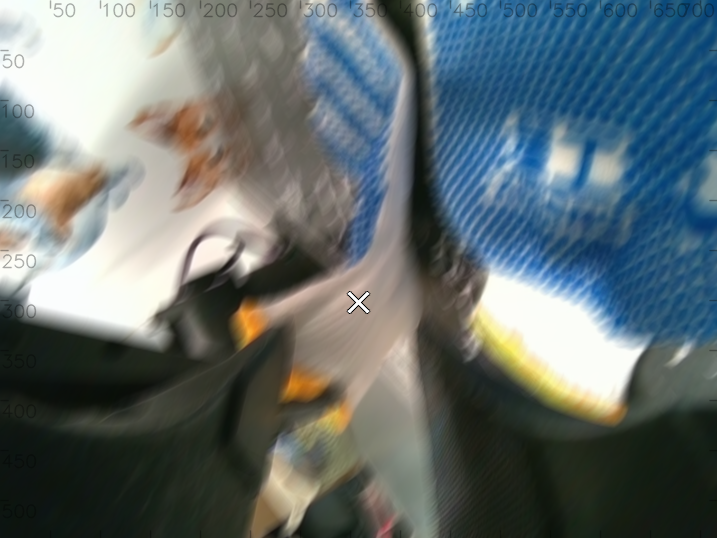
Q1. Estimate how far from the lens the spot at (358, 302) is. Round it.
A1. About 16 centimetres from the camera.

